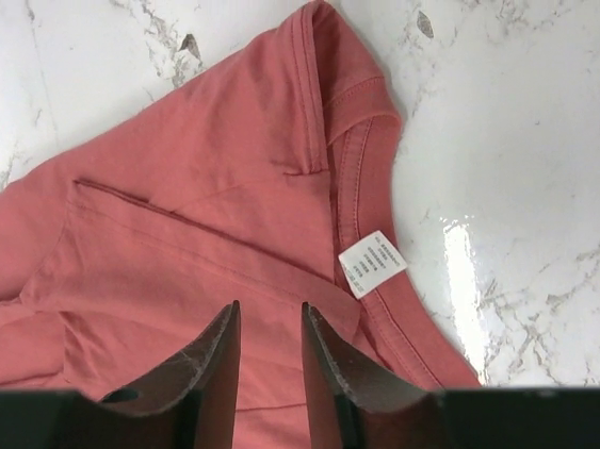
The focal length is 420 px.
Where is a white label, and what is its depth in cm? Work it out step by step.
Position in the image: (373, 260)
Opposite edges: (346, 278), (393, 247)
Size in the image = sqrt((393 - 346)^2 + (278 - 247)^2) = 56 px
Physical size ≈ 3.0 cm
Distance = focal length * physical size / size in the image = 420 * 3.0 / 56 = 22.5 cm
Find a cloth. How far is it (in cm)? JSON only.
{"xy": [228, 194], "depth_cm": 24.5}
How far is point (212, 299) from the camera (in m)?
0.253
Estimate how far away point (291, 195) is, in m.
0.230
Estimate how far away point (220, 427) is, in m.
0.091
